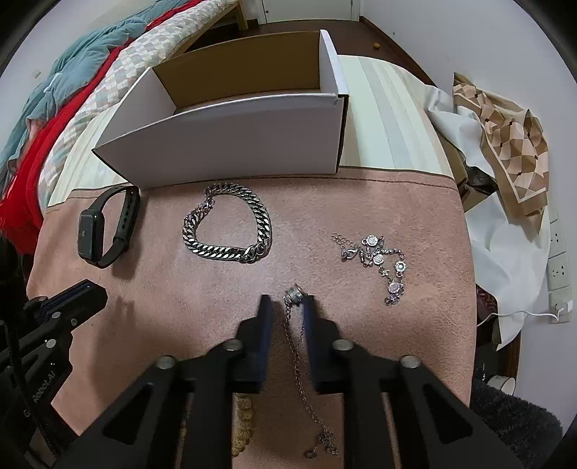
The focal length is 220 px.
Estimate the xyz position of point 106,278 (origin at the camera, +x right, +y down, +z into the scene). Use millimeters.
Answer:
(-164, 30, 152)

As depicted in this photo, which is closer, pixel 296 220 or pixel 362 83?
pixel 296 220

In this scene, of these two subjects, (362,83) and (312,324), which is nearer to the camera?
(312,324)

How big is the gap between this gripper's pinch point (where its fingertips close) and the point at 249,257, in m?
0.040

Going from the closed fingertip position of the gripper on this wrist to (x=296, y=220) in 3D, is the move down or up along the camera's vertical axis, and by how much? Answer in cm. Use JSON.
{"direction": "up", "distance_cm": 5.3}

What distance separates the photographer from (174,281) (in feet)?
0.472

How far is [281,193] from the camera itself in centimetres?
15.4

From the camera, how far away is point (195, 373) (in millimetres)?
61

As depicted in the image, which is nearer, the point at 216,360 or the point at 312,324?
the point at 216,360

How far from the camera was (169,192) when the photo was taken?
168 millimetres

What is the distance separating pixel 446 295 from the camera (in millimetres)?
119

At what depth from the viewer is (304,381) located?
11.6 centimetres

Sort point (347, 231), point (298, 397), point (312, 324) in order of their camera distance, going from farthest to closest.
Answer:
point (347, 231)
point (298, 397)
point (312, 324)

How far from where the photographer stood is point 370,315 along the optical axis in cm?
12.3

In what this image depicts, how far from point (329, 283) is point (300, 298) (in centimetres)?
2.0

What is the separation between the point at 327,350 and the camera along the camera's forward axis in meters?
0.076

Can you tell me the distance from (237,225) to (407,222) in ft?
0.389

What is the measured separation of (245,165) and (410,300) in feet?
0.469

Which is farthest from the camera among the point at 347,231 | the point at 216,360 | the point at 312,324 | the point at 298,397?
the point at 347,231

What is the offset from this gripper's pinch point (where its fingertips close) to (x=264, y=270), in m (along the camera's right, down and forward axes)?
(-0.015, -0.021, 0.010)

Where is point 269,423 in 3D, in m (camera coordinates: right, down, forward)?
(-0.011, 0.114, 0.108)

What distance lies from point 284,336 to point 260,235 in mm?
66

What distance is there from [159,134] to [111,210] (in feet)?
0.413

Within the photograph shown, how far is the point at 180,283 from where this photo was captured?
143 millimetres

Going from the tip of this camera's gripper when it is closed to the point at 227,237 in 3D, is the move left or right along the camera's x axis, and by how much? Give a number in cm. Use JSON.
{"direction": "left", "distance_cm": 4.1}

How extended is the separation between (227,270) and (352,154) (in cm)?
12.7

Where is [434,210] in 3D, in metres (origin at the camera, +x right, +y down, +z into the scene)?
(0.110, -0.026, 0.138)
